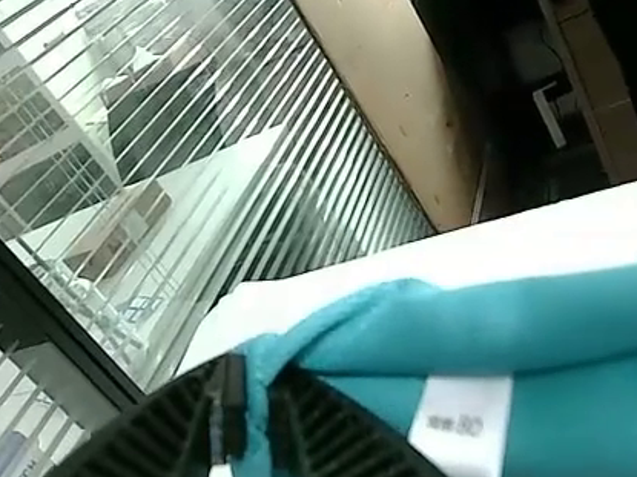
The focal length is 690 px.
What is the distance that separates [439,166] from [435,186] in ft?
0.257

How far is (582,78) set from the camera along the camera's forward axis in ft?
4.476

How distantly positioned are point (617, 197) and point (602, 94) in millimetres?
889

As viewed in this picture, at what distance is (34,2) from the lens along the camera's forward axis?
2.711ft

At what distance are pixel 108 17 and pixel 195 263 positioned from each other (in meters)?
0.353

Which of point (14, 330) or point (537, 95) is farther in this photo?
point (537, 95)

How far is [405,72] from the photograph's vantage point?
162.0 centimetres

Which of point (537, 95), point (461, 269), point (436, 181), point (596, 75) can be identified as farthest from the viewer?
point (537, 95)

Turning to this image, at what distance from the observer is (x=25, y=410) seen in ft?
2.230

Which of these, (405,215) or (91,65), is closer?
(91,65)

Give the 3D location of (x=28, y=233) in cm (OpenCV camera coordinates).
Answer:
(-30.9, -0.5, 72.7)

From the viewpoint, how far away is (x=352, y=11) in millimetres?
1474

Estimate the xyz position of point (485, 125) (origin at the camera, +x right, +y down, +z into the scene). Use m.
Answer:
(0.468, -0.318, 1.981)

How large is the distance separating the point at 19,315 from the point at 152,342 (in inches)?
7.72

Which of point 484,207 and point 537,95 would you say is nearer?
point 484,207

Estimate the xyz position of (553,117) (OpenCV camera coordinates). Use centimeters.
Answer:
(66.7, -34.4, 202.3)

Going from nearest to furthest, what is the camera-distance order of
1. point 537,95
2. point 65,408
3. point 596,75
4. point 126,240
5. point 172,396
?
point 172,396, point 65,408, point 126,240, point 596,75, point 537,95

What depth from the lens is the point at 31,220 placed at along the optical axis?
28.81 inches

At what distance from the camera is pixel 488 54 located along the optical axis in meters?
2.218

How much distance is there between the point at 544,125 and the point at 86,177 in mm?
1636

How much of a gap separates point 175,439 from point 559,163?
1.986 m

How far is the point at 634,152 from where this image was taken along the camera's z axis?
4.685 feet

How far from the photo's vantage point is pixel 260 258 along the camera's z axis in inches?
41.01
